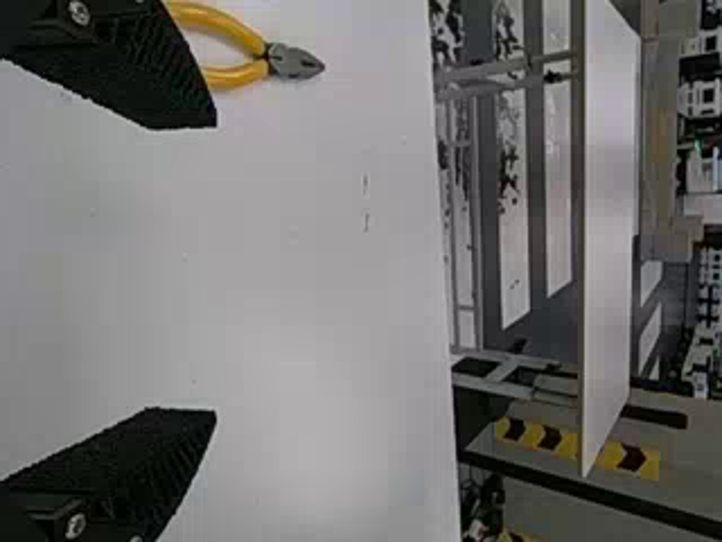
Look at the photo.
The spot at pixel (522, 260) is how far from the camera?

273.6 centimeters

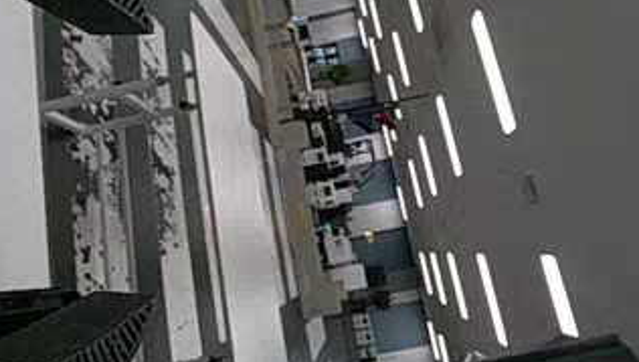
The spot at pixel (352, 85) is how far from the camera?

1120.5 centimeters

